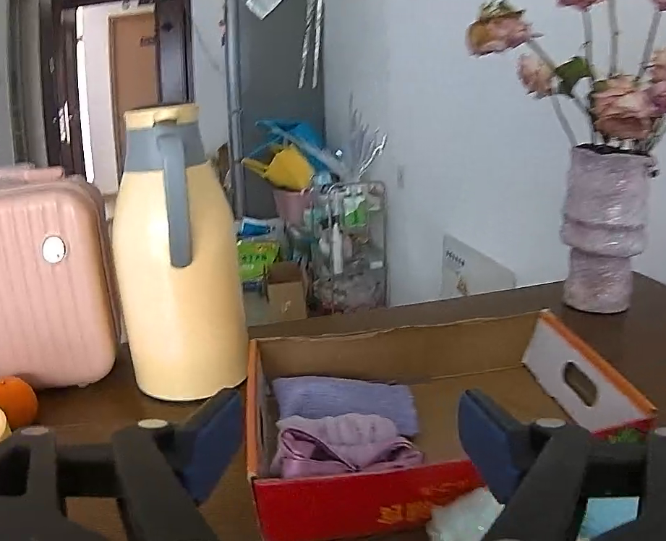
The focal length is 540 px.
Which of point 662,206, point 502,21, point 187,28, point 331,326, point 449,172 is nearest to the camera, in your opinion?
point 502,21

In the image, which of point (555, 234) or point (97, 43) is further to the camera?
point (97, 43)

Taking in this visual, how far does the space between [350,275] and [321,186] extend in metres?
0.45

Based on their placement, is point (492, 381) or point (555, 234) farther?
point (555, 234)

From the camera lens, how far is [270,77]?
302.5 cm

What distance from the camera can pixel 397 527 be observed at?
0.38m

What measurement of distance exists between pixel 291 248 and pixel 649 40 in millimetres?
2246

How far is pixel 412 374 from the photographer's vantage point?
0.59 metres

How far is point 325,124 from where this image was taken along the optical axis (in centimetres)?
317.1

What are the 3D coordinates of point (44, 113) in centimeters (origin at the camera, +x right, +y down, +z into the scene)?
(-225.1, -120.3, 365.3)

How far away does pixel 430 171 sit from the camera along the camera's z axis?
1.84 m

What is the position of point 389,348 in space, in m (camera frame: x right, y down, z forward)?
(0.061, 0.085, 0.579)

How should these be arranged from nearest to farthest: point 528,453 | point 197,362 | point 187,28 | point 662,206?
point 528,453
point 197,362
point 662,206
point 187,28

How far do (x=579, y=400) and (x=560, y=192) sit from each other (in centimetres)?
78.2

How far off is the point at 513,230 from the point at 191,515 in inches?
55.60

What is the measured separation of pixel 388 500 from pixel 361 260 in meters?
2.00

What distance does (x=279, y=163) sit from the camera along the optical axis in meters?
2.83

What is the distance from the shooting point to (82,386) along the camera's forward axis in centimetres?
59.8

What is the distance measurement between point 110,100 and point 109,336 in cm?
467.2

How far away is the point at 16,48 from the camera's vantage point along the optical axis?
305.2 cm

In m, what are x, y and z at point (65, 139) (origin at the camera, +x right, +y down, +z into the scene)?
(-2.164, -1.047, 3.897)

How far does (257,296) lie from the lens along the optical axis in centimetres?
282.2
